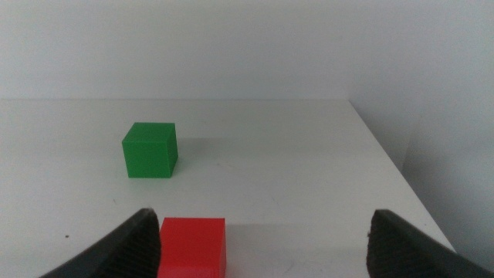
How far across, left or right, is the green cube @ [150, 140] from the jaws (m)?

0.117 to the left

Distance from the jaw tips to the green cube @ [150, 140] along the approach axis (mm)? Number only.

272

